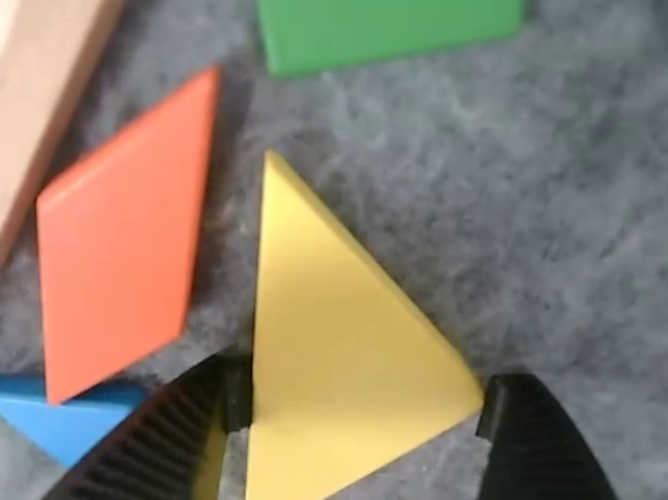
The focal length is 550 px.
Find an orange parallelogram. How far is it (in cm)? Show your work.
Pixel: (126, 242)
Edges: (35, 222), (198, 244)
Apparent size = √((198 - 35)² + (244 - 222)²) = 164 px
Real size ≈ 2.7 cm
Distance from the camera = focal length · real size / apparent size = 550 · 2.7 / 164 = 9.1 cm
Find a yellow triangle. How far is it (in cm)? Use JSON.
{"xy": [333, 349], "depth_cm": 10.9}
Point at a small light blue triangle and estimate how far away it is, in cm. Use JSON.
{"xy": [58, 413], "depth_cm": 12.0}
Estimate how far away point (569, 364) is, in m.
0.12
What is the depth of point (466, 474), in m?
0.14
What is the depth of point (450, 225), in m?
0.10
